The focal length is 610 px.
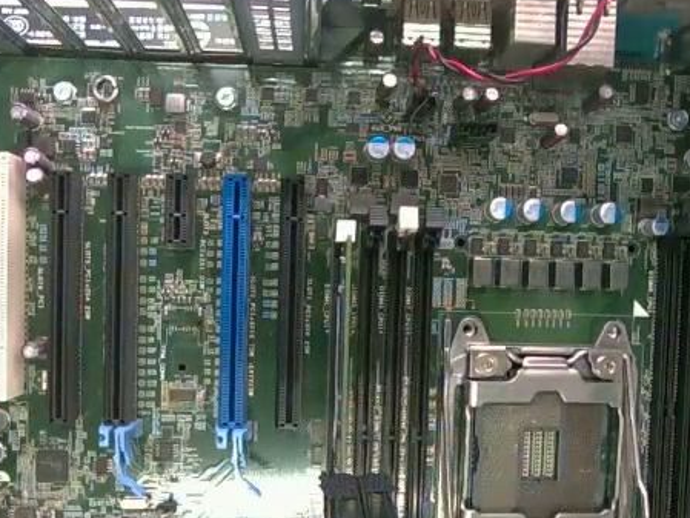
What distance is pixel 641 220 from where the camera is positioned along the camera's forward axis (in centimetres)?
23.4

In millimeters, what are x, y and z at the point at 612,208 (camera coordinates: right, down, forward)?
(98, -18, 226)

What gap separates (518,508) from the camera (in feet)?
0.73

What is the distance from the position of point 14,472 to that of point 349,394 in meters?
0.13

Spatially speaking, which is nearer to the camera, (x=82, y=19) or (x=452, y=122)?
(x=82, y=19)

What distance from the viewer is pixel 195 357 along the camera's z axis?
22.1cm

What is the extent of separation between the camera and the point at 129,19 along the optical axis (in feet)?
0.64

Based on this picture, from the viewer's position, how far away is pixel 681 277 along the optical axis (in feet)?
0.77

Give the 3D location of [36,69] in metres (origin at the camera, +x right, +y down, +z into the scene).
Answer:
(-0.112, -0.068, 0.221)

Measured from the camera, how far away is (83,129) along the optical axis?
222 mm

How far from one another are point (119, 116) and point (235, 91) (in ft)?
0.14

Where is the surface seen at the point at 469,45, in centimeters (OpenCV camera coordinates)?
(4.3, -7.4, 21.6)

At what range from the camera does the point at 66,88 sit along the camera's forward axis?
22.0 cm

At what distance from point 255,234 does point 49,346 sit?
84mm

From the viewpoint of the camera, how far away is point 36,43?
8.45 inches

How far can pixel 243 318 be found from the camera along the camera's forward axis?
21.6 centimetres

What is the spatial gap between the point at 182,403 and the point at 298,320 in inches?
2.11

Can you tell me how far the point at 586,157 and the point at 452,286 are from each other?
0.07 meters

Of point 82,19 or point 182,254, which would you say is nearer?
point 82,19

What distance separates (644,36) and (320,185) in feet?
0.43
